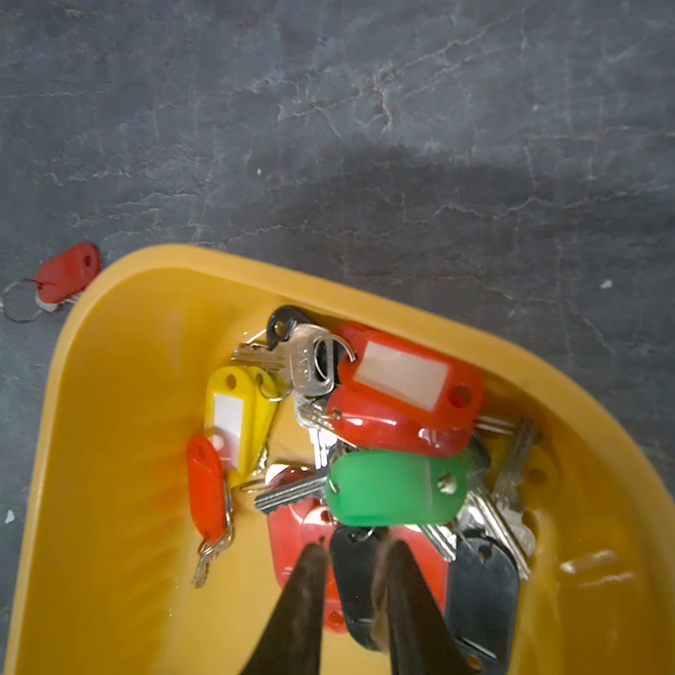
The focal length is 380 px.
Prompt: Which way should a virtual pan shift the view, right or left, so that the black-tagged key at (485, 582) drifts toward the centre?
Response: right

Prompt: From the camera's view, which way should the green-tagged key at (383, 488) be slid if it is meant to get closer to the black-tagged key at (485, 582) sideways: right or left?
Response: right

